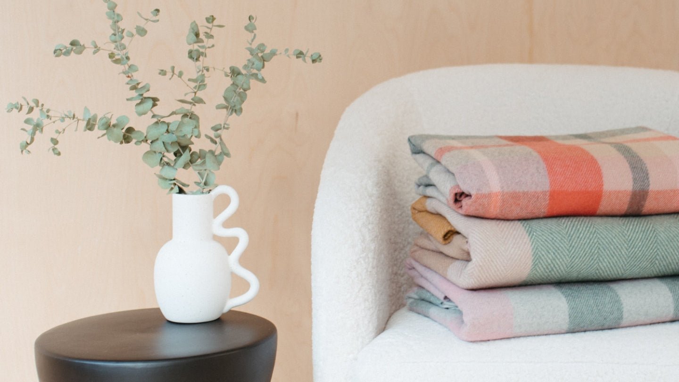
Query: How wide must the gripper open to fit around the wavy vase handle at pixel column 237, row 249?
Result: approximately 0.06 m
Query: How wide must the gripper open to fit around the white ceramic vase at pixel column 200, row 261?
Result: approximately 0.18 m
Query: The dark round side table at pixel column 157, row 349 length?
Result: approximately 0.40 m
